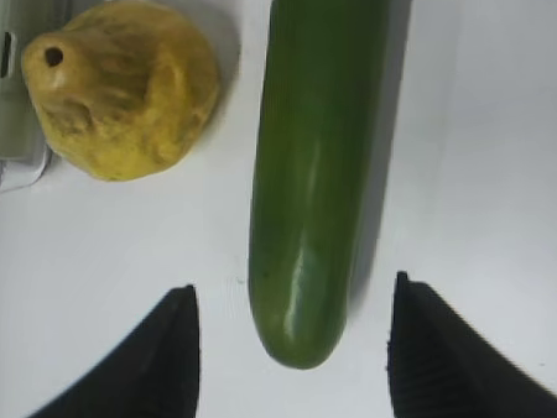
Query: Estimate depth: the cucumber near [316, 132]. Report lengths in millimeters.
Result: About 202 millimeters from the camera.
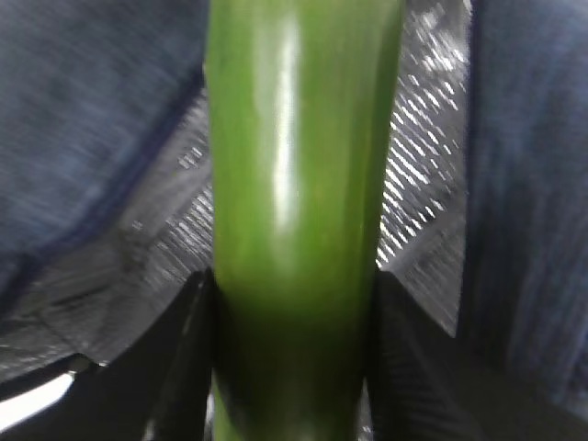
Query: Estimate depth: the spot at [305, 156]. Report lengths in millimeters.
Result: About 82 millimeters from the camera.
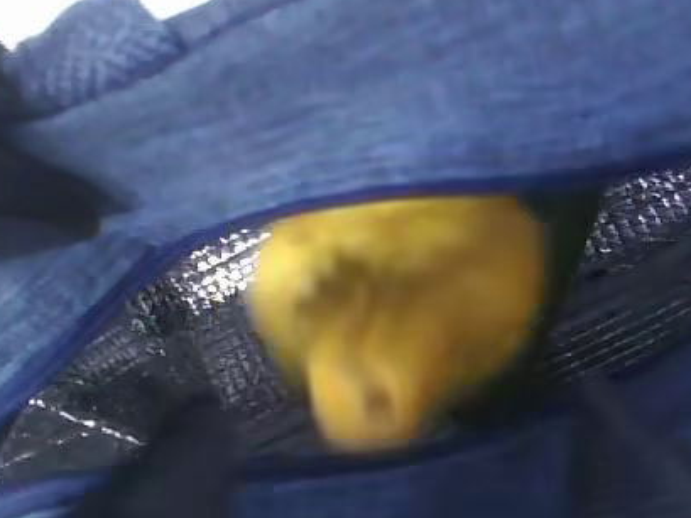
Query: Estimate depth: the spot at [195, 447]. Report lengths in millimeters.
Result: About 112 millimeters from the camera.
